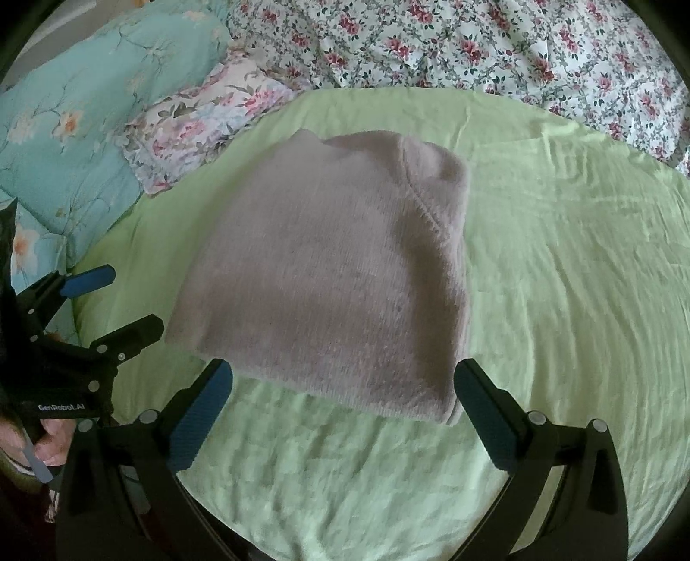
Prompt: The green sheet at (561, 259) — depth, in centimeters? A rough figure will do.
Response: Around 19 centimeters

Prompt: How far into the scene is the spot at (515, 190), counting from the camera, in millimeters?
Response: Around 254 millimeters

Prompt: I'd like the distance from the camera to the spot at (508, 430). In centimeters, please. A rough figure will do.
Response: Around 6 centimeters

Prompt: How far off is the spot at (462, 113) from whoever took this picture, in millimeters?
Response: Around 334 millimeters

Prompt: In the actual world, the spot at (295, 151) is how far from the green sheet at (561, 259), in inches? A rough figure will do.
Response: Around 12 inches

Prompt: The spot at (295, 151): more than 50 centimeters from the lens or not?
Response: No

